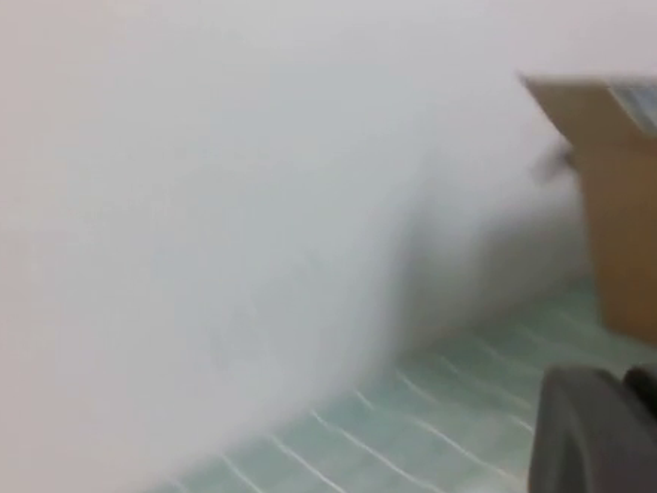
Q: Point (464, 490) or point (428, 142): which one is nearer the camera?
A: Point (464, 490)
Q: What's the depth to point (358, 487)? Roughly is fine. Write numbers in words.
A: Fifty-nine centimetres
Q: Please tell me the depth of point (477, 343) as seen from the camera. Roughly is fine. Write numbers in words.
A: Seventy-six centimetres
